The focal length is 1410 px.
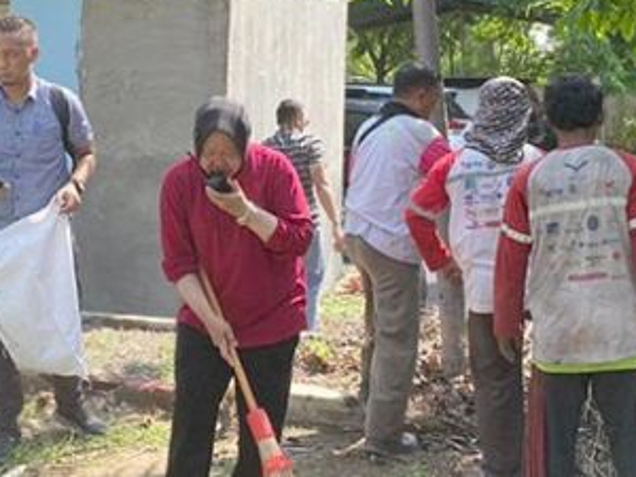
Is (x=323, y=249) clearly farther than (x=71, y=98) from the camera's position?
Yes

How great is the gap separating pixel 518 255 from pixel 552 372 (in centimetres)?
40

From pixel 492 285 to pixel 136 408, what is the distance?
218 cm

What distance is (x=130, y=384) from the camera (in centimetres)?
667

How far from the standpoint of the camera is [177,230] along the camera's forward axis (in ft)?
15.0

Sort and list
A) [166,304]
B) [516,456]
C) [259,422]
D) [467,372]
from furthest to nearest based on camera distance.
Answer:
[166,304] → [467,372] → [516,456] → [259,422]

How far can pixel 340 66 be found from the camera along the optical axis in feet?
34.8

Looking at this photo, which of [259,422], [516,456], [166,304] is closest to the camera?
[259,422]

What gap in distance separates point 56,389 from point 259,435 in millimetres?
1873

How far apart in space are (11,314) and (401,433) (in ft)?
5.56

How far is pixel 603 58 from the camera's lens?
19062 mm

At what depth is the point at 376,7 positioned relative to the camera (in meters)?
17.2

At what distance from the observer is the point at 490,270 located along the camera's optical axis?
5.25 meters

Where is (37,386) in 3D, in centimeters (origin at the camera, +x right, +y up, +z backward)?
(-136, -72, -676)

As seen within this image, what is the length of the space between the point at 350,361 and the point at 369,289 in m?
1.04

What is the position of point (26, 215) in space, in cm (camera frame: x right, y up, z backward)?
(-121, 10, -578)

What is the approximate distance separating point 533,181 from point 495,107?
81cm

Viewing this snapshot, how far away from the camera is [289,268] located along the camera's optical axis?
15.3 feet

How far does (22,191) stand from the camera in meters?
5.80

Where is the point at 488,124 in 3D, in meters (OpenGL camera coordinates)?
(0.64, 0.43, -5.35)

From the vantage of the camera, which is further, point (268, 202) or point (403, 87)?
point (403, 87)

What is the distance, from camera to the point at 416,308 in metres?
5.82

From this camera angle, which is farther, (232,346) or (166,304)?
(166,304)
